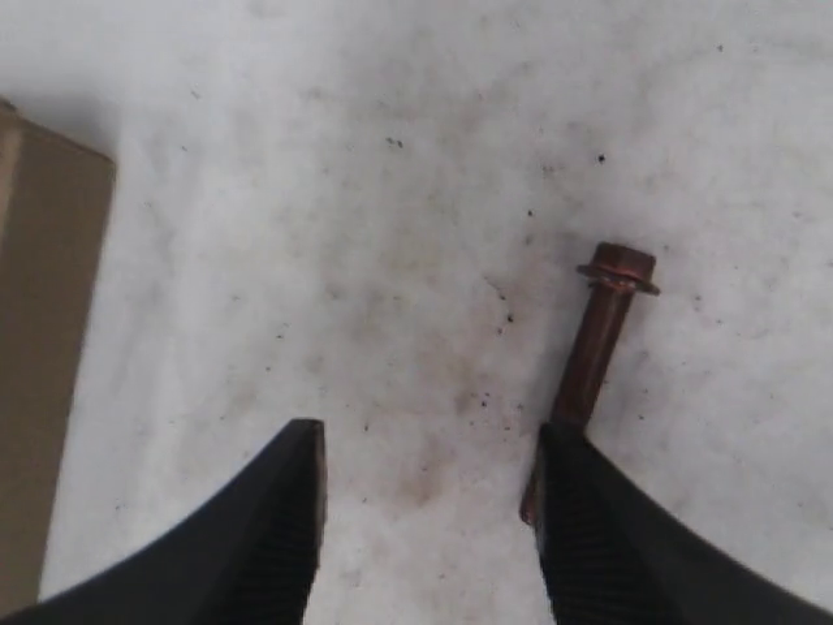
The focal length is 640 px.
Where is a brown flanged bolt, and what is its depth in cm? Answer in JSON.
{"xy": [620, 272], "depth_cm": 15.6}
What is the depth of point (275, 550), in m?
0.088
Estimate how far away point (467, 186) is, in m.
0.183
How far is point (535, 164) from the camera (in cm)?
17.9
